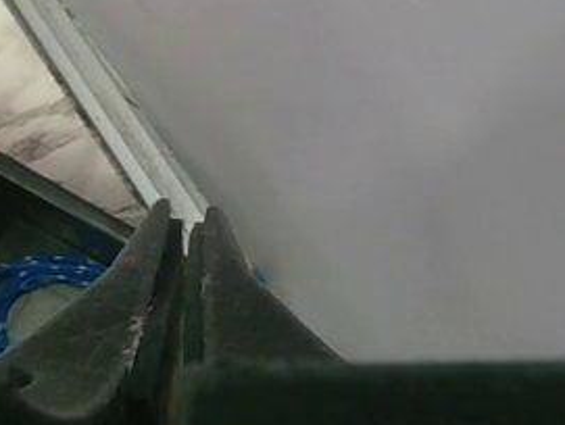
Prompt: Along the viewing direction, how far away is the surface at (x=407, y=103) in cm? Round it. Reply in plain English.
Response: Its depth is about 24 centimeters.

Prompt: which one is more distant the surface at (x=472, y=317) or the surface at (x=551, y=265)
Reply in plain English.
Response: The more distant is the surface at (x=472, y=317).

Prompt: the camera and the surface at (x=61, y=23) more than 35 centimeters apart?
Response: Yes.

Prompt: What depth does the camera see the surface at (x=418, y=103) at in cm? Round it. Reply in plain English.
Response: It's roughly 24 centimeters from the lens.

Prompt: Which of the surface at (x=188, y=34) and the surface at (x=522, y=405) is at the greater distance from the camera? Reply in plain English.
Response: The farther one is the surface at (x=188, y=34).

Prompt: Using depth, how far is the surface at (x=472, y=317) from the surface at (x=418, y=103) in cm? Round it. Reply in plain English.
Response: 9 centimeters

